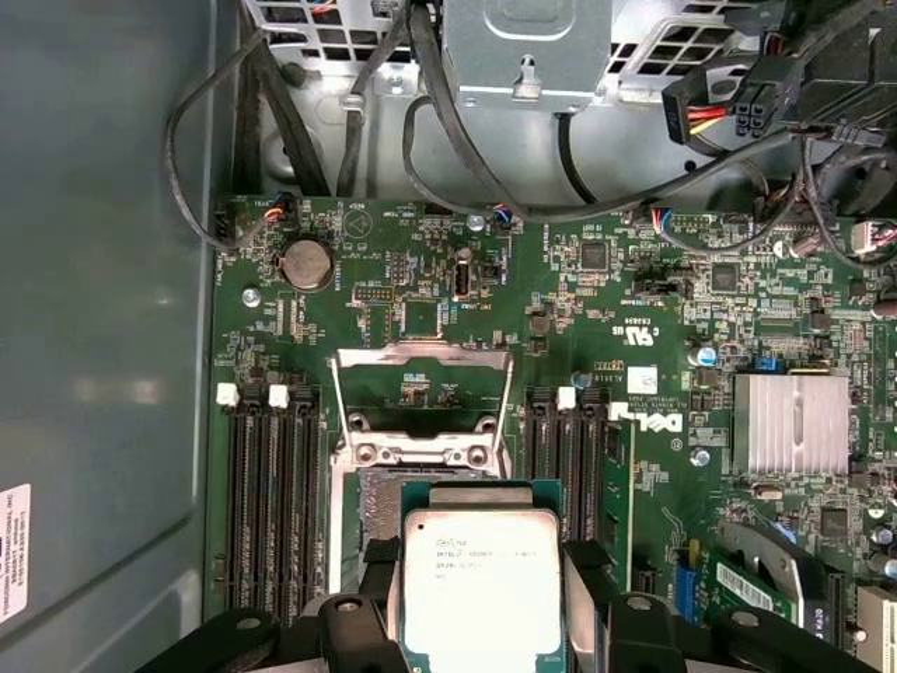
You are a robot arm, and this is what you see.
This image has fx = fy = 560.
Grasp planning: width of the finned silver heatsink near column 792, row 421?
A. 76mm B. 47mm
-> B. 47mm
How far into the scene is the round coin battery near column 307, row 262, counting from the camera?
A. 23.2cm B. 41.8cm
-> A. 23.2cm
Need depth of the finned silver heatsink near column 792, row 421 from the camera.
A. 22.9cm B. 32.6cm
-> A. 22.9cm
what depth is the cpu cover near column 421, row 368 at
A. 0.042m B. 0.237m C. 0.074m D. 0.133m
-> B. 0.237m
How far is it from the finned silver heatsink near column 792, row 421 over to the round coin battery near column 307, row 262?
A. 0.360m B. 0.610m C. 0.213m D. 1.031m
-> C. 0.213m
